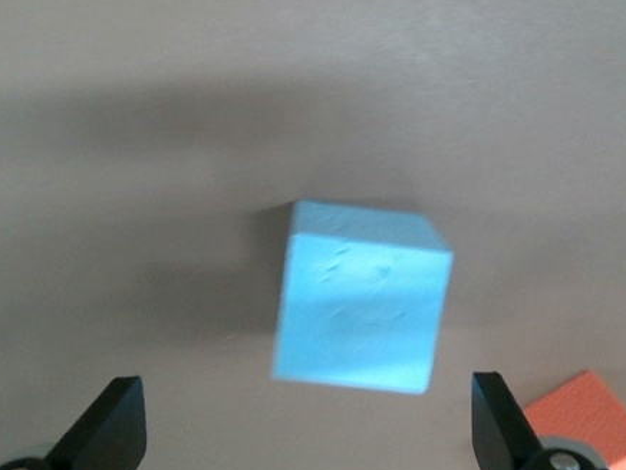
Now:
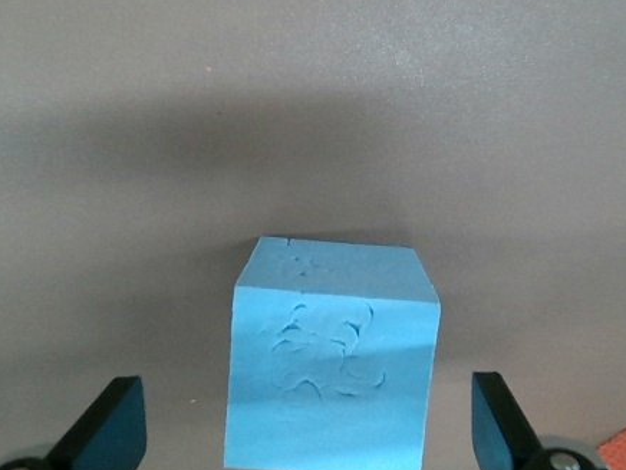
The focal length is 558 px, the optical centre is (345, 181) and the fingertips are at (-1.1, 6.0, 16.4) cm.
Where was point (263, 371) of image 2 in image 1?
[310, 301]
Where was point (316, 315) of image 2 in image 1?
[354, 259]
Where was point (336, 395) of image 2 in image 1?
[365, 323]
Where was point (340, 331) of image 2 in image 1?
[372, 273]
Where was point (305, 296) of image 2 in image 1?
[346, 244]
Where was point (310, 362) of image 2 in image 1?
[348, 296]
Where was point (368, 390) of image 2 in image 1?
[390, 320]
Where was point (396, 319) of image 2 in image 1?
[416, 265]
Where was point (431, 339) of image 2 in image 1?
[441, 282]
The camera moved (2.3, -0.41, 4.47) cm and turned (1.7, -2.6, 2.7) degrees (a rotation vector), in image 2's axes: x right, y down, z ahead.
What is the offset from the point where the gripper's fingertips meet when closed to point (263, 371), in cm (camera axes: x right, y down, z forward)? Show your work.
Same point in image 1: (310, 301)
Lens distortion: small
With the camera's turn undone = (310, 301) rotated by (-1.7, 2.6, -2.7) degrees = (341, 319)
Shift in x = 341 - 263 = 78 px
Pixels from centre = 341 - 345 = -4 px
Depth = (focal length · move right - pixels from centre · move ahead) / shift = (558 · 2.3 - (-4) · 4.47) / 78 = (1283.4 - (-17.88)) / 78 = 1301.28 / 78 = 16.7 cm
Right of the camera = (x - centre x) · depth / focal length = (263 - 345) · 16.7 / 558 = -2.5 cm
Down from the camera = (y - centre y) · depth / focal length = (371 - 181) · 16.7 / 558 = 5.7 cm
Offset = (right, down, depth) - fingertips = (-2.5, 5.7, 16.7) - (-1.1, 6.0, 16.4) = (-1.4, -0.3, 0.3) cm
Between the fingers? yes
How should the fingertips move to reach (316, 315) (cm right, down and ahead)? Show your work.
Same point in image 1: (354, 259)
Lens distortion: small
With the camera's turn undone = (354, 259) rotated by (-1.7, 2.6, -2.7) degrees = (384, 275)
Shift in x = 384 - 316 = 68 px
Pixels from centre = 384 - 345 = 39 px
Depth = (focal length · move right - pixels from centre · move ahead) / shift = (558 · 2.3 - 39 · 4.47) / 68 = (1283.4 - 174.33) / 68 = 1109.07 / 68 = 16.3 cm
Right of the camera = (x - centre x) · depth / focal length = (316 - 345) · 16.3 / 558 = -0.8 cm
Down from the camera = (y - centre y) · depth / focal length = (315 - 181) · 16.3 / 558 = 3.9 cm
Offset = (right, down, depth) - fingertips = (-0.8, 3.9, 16.3) - (-1.1, 6.0, 16.4) = (0.3, -2.1, -0.1) cm
Between the fingers? no
